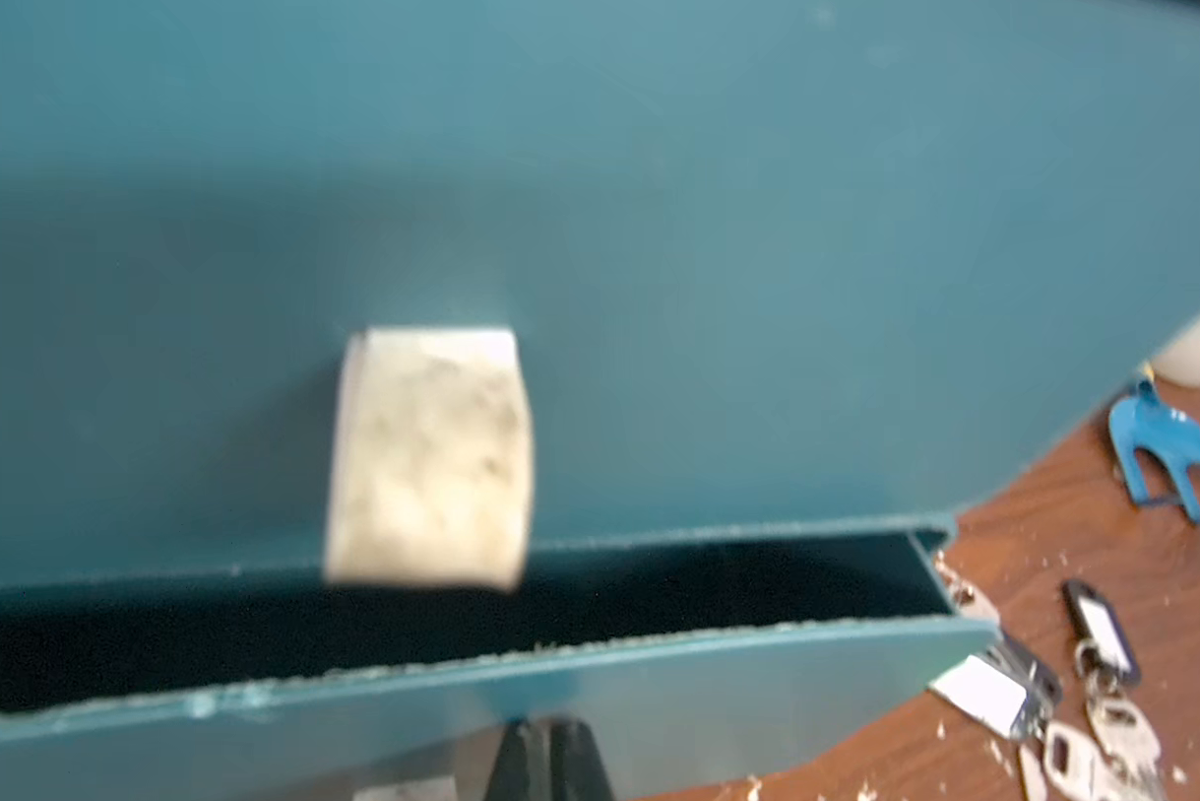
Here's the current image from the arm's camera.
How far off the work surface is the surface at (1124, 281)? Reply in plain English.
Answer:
Relative to the work surface, the height of the surface at (1124, 281) is 20.2 centimetres.
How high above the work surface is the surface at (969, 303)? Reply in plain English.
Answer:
The surface at (969, 303) is 19.7 centimetres above the work surface.
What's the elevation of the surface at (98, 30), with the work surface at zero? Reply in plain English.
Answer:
The surface at (98, 30) is 21.0 centimetres above the work surface.
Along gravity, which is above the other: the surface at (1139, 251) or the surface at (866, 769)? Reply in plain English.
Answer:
The one that's higher is the surface at (1139, 251).
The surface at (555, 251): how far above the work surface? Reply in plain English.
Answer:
Relative to the work surface, the height of the surface at (555, 251) is 19.9 centimetres.
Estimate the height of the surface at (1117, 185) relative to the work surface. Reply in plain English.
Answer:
Relative to the work surface, the height of the surface at (1117, 185) is 21.1 centimetres.
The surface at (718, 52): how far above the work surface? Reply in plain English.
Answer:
The surface at (718, 52) is 21.5 centimetres above the work surface.
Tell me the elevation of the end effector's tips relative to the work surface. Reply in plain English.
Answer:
The tool tip's height over the work surface is 12.9 centimetres.
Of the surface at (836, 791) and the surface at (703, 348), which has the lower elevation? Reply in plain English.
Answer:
The one that's lower is the surface at (836, 791).
